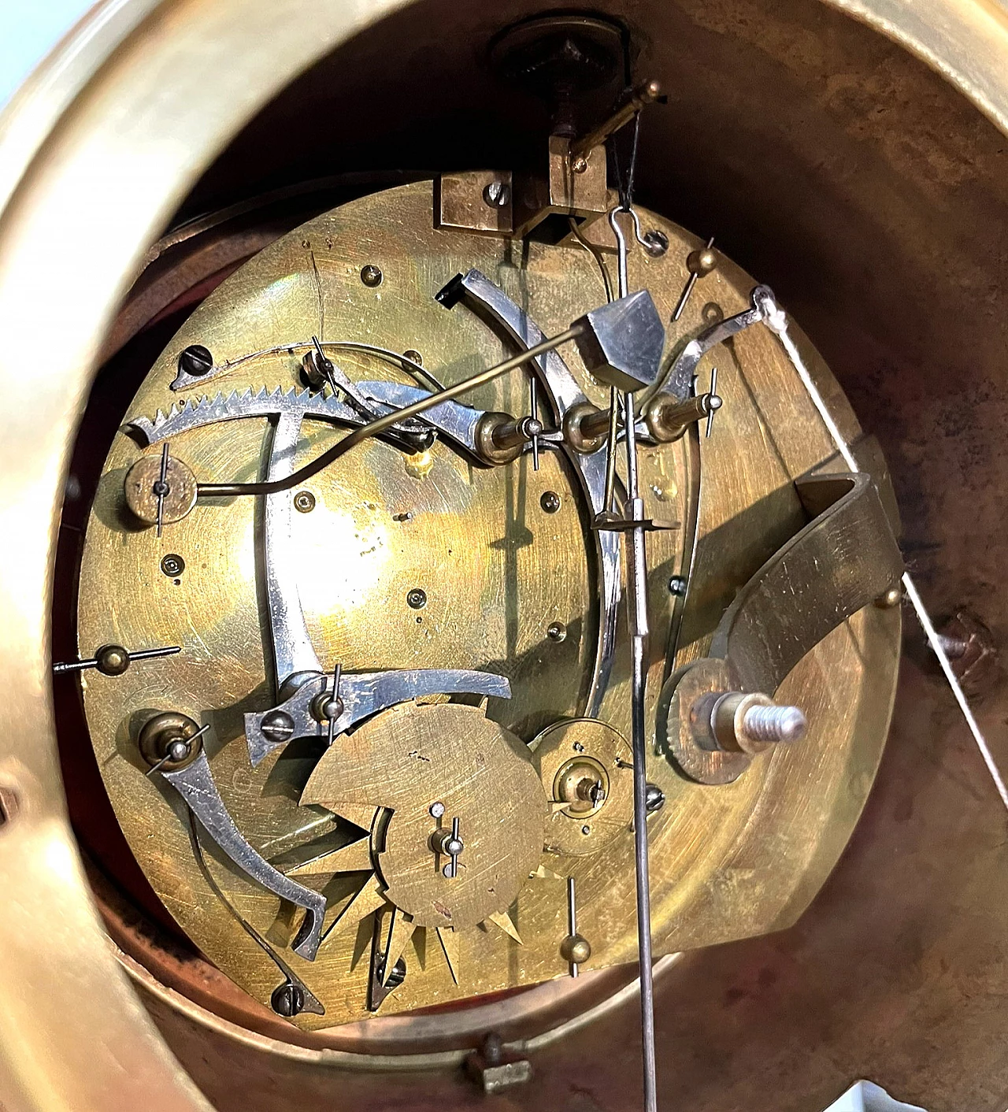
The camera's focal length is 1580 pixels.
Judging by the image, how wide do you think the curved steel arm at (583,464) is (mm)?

Approx. 5 millimeters.

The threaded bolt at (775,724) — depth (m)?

Approx. 0.179 meters.

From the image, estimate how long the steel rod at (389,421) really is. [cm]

Approx. 4.4 centimeters.

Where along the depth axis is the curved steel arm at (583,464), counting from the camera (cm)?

Approx. 19.4 centimeters.

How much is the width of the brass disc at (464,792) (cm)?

Approx. 2.5 centimeters.

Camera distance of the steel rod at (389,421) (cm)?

Approx. 16.3 centimeters.

